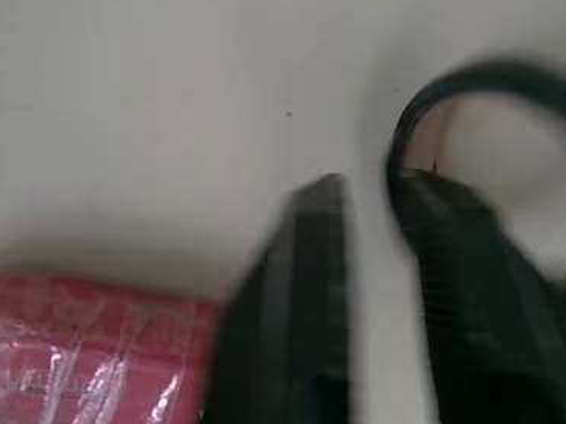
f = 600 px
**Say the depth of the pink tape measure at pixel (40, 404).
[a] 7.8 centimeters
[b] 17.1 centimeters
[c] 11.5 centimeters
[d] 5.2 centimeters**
c

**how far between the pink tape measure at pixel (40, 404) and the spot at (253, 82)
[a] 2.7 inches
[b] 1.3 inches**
a

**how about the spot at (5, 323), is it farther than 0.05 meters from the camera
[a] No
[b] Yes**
b

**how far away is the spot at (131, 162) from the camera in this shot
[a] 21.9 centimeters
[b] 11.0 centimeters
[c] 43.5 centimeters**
b

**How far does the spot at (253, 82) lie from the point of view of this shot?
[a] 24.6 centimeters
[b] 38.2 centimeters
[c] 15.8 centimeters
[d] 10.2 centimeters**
d

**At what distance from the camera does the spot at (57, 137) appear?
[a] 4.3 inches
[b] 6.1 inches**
a

